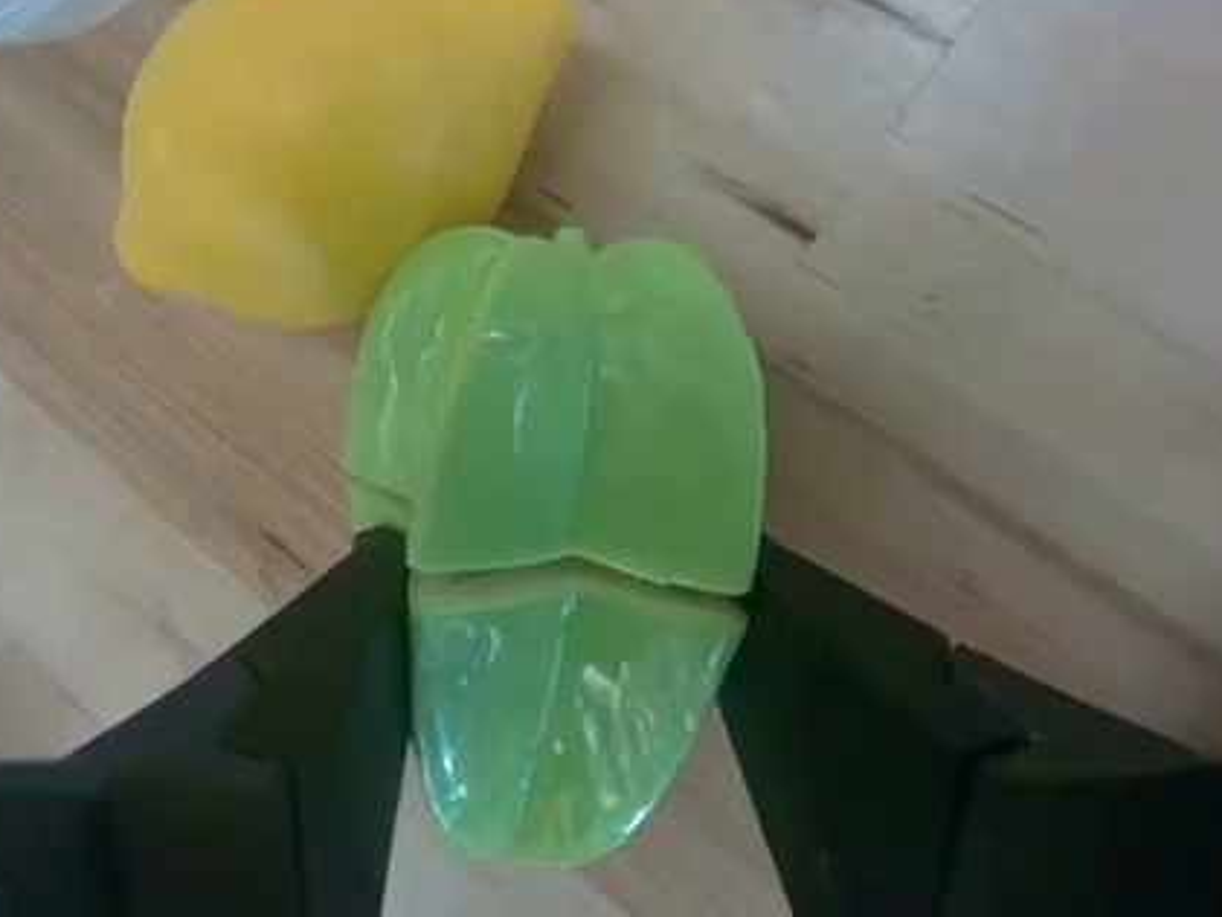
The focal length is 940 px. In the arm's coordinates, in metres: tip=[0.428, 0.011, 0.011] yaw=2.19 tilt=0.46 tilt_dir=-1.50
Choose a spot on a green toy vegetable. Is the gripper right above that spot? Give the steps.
Green toy vegetable: pixel (555, 454)
Where the gripper would land: (564, 559)
Gap right in the image ≈ 0.005 m
Gap up in the image ≈ 0.016 m
Image right, in the arm's axes = (cos(yaw), sin(yaw)) = (cos(2.19), sin(2.19)) = (-0.580, 0.814)
Image up, in the arm's axes = (-sin(yaw), cos(yaw)) = (-0.814, -0.580)
Move = gap right × image right + gap up × image up = 0.005 × (-0.580, 0.814) + 0.016 × (-0.814, -0.580) = (-0.016, -0.005) m
Target = tip + move = (0.428, 0.011) + (-0.016, -0.005) = (0.412, 0.006) m
Length of the move = √((-0.016)² + (-0.005)²) = 0.017 m
Lined up (within 0.02 m)? 0.017 < 0.02, so yes
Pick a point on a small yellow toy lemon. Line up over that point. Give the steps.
Small yellow toy lemon: pixel (346, 73)
Where the gripper would land: (564, 559)
Gap right in the image ≈ -0.021 m
Gap up in the image ≈ 0.053 m
Image right, in the arm's axes = (cos(yaw), sin(yaw)) = (cos(2.19), sin(2.19)) = (-0.580, 0.814)
Image up, in the arm's axes = (-sin(yaw), cos(yaw)) = (-0.814, -0.580)
Move = gap right × image right + gap up × image up = -0.021 × (-0.580, 0.814) + 0.053 × (-0.814, -0.580) = (-0.031, -0.048) m
Target = tip + move = (0.428, 0.011) + (-0.031, -0.048) = (0.397, -0.037) m
Length of the move = √((-0.031)² + (-0.048)²) = 0.057 m
Lined up to begin with (within 0.02 m)? 0.057 ≥ 0.02, so no
